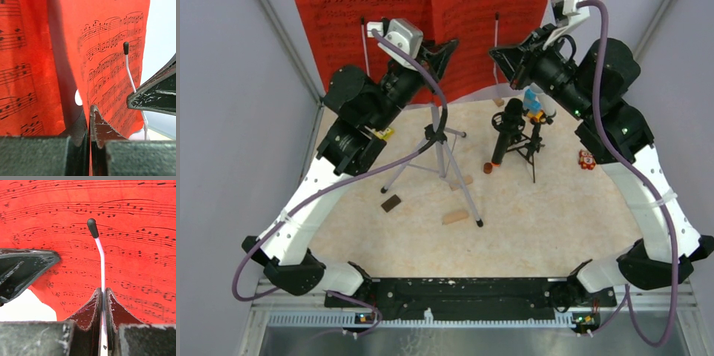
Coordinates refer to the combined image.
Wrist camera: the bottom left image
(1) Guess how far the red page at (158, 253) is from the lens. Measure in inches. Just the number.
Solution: 5.6
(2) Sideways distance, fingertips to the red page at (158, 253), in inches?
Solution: right by 1.9
